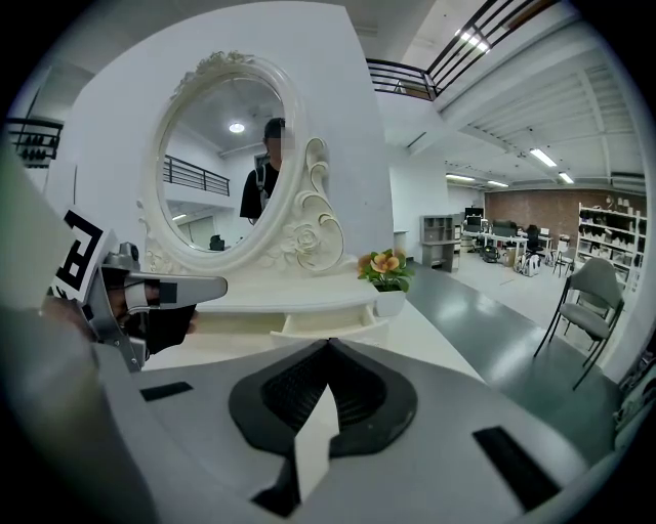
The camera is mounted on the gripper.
Question: From this vantage point, how far off is the surface at column 228, row 237?
(1) 5.7 m
(2) 3.5 m
Answer: (2)

Question: Who's farther from the camera here, the surface at column 233, row 163 or the surface at column 429, row 170?
(1) the surface at column 233, row 163
(2) the surface at column 429, row 170
Answer: (1)

Question: what is the distance from camera to the surface at column 439, row 207 minus the distance to the surface at column 342, row 303
(1) 0.6 m
(2) 2.5 m
(3) 1.2 m
Answer: (2)

Question: Identify whichever of the surface at column 212, row 182 and the surface at column 275, row 236 lies farther from the camera.
(1) the surface at column 212, row 182
(2) the surface at column 275, row 236
Answer: (1)

Question: Not the pixel distance, the real one: how far is the surface at column 429, row 170 from the surface at column 342, row 303?
(1) 3.6 m
(2) 7.9 m
Answer: (1)

Question: Please estimate how far the surface at column 233, row 163 lies from the surface at column 275, row 236.
(1) 4.3 m
(2) 2.7 m
Answer: (1)

